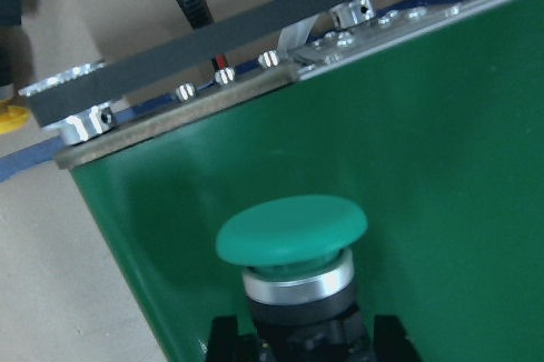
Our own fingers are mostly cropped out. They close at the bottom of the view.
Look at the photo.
- planar gripper move to the green button (mm): left: 2; up: 44
